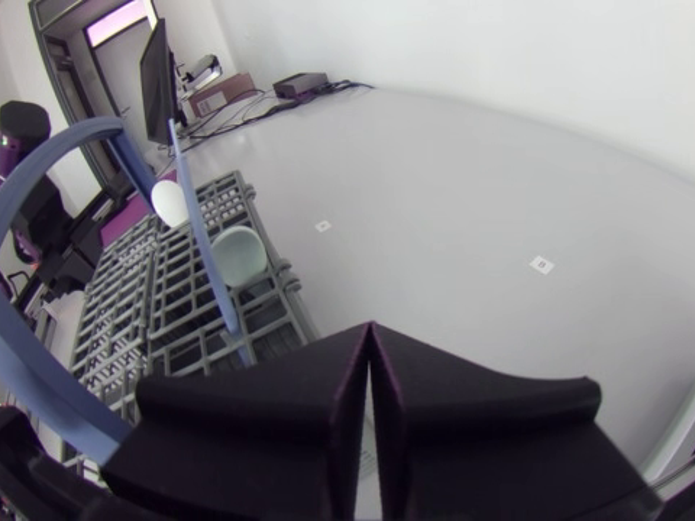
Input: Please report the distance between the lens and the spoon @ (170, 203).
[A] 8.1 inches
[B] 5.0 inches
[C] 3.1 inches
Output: A
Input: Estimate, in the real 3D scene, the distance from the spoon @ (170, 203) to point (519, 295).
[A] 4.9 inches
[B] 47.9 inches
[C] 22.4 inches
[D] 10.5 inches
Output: D
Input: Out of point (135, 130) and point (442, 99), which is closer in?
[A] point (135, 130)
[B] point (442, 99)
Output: B
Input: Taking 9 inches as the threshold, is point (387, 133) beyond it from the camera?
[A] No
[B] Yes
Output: B
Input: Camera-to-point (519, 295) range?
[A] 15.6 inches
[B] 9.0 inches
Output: B
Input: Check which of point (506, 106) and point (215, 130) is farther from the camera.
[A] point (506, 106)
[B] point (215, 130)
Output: B
